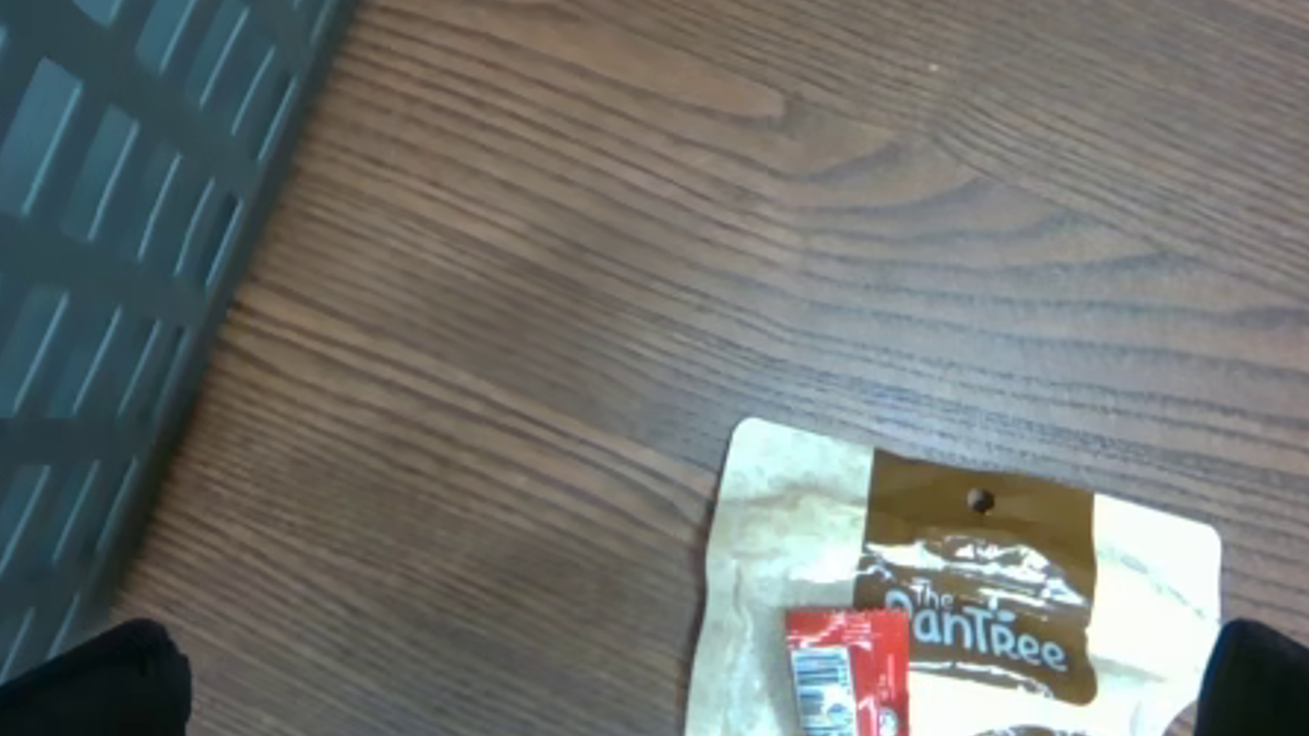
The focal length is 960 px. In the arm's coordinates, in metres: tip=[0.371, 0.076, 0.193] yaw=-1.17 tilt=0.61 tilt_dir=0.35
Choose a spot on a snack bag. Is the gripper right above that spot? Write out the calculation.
Snack bag: pixel (1048, 584)
Where the gripper would land: (648, 545)
Error right in the image ≈ 0.117 m
Error up in the image ≈ -0.009 m
Image right, in the arm's axes = (cos(yaw), sin(yaw)) = (cos(-1.17), sin(-1.17)) = (0.390, -0.921)
Image up, in the arm's axes = (-sin(yaw), cos(yaw)) = (0.921, 0.390)
Move = error right × image right + error up × image up = 0.117 × (0.390, -0.921) + (-0.009) × (0.921, 0.390) = (0.037, -0.111) m
New position = tip + move = (0.371, 0.076) + (0.037, -0.111) = (0.408, -0.035) m
Distance to move = √(0.037² + (-0.111)²) = 0.117 m
Lined up (within 0.02 m)? 0.117 ≥ 0.02, so no
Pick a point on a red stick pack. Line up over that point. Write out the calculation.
Red stick pack: pixel (845, 643)
Where the gripper would land: (648, 545)
Error right in the image ≈ 0.054 m
Error up in the image ≈ -0.024 m
Image right, in the arm's axes = (cos(yaw), sin(yaw)) = (cos(-1.17), sin(-1.17)) = (0.390, -0.921)
Image up, in the arm's axes = (-sin(yaw), cos(yaw)) = (0.921, 0.390)
Move = error right × image right + error up × image up = 0.054 × (0.390, -0.921) + (-0.024) × (0.921, 0.390) = (-0.001, -0.059) m
New position = tip + move = (0.371, 0.076) + (-0.001, -0.059) = (0.370, 0.017) m
Distance to move = √((-0.001)² + (-0.059)²) = 0.059 m
Lined up already (within 0.02 m)? 0.059 ≥ 0.02, so no
